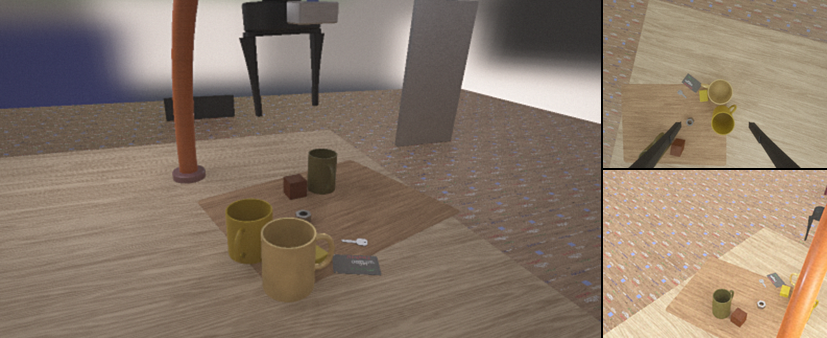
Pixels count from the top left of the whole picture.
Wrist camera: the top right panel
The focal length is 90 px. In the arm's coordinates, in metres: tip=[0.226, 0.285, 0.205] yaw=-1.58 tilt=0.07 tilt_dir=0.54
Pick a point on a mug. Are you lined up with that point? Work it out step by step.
Mug: pixel (719, 91)
Where the gripper would land: (717, 93)
Offset right in the picture ~ 0.011 m
Offset up in the picture ~ 0.009 m
Picture right, in the arm's axes = (cos(yaw), sin(yaw)) = (cos(-1.58), sin(-1.58)) = (-0.009, -1.000)
Picture up, in the arm's axes = (-sin(yaw), cos(yaw)) = (1.000, -0.009)
Move = offset right * picture right + offset up * picture up = 0.011 * (-0.009, -1.000) + 0.009 * (1.000, -0.009) = (0.009, -0.011) m
Goal = tip + move = (0.226, 0.285) + (0.009, -0.011) = (0.235, 0.274) m
Length of the move = sqrt(0.009**2 + (-0.011)**2) = 0.014 m
Lined up (within 0.02 m)? 0.014 < 0.02, so yes
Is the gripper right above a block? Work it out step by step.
Block: pixel (703, 95)
Where the gripper would land: (717, 93)
Offset right in the picture ~ -0.060 m
Offset up in the picture ~ -0.008 m
Picture right, in the arm's axes = (cos(yaw), sin(yaw)) = (cos(-1.58), sin(-1.58)) = (-0.009, -1.000)
Picture up, in the arm's axes = (-sin(yaw), cos(yaw)) = (1.000, -0.009)
Move = offset right * picture right + offset up * picture up = -0.060 * (-0.009, -1.000) + (-0.008) * (1.000, -0.009) = (-0.007, 0.060) m
Goal = tip + move = (0.226, 0.285) + (-0.007, 0.060) = (0.219, 0.345) m
Length of the move = sqrt((-0.007)**2 + 0.060**2) = 0.060 m
Lined up (within 0.02 m)? 0.060 >= 0.02, so no
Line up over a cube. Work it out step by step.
Cube: pixel (677, 147)
Where the gripper would land: (717, 93)
Offset right in the picture ~ -0.170 m
Offset up in the picture ~ -0.230 m
Picture right, in the arm's axes = (cos(yaw), sin(yaw)) = (cos(-1.58), sin(-1.58)) = (-0.009, -1.000)
Picture up, in the arm's axes = (-sin(yaw), cos(yaw)) = (1.000, -0.009)
Move = offset right * picture right + offset up * picture up = -0.170 * (-0.009, -1.000) + (-0.230) * (1.000, -0.009) = (-0.228, 0.172) m
Goal = tip + move = (0.226, 0.285) + (-0.228, 0.172) = (-0.002, 0.457) m
Length of the move = sqrt((-0.228)**2 + 0.172**2) = 0.286 m
Lined up already (within 0.02 m)? 0.286 >= 0.02, so no
